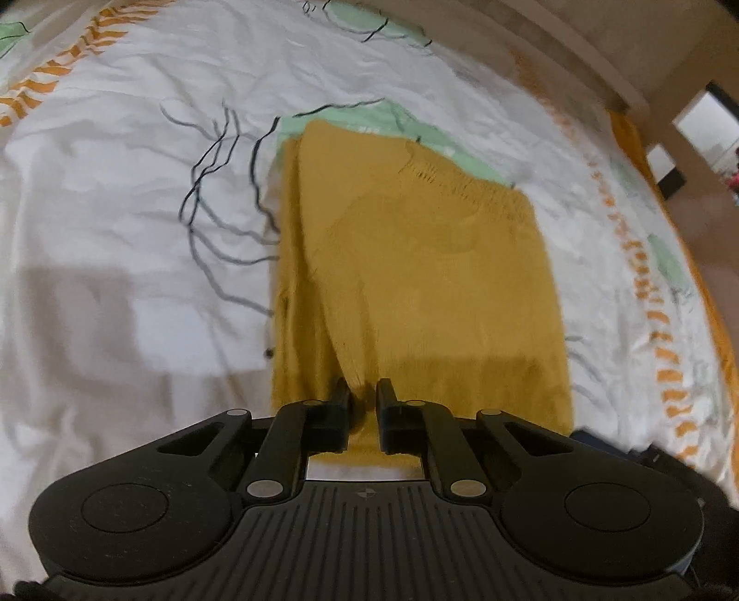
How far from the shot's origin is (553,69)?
2.455ft

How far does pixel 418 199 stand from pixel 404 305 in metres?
0.088

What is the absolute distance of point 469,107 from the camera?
404mm

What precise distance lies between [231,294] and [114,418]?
9.0cm

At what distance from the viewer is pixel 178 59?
259 mm

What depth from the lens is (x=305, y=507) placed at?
5.7 centimetres

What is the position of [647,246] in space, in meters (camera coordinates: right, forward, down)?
(0.533, 0.479, -0.120)

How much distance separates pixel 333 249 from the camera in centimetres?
18.7

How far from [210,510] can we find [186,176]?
0.713ft

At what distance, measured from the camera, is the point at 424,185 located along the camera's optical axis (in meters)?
0.239

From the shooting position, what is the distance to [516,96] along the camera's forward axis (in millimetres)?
536

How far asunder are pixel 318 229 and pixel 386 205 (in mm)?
53

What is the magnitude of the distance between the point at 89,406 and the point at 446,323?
0.632 ft

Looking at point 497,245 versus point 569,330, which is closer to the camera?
point 497,245

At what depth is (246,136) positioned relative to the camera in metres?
0.244

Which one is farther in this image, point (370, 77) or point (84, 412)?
point (370, 77)

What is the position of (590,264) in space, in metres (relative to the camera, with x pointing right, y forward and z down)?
(0.265, 0.341, -0.053)

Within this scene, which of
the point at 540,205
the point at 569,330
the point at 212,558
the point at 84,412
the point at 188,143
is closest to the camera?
the point at 212,558

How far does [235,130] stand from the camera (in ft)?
0.799

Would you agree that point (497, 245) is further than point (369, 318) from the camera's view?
Yes

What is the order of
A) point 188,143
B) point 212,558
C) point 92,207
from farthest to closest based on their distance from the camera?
1. point 188,143
2. point 92,207
3. point 212,558

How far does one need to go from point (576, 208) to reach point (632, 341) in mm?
189

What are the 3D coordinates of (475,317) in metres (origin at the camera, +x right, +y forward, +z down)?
(0.067, 0.201, 0.005)
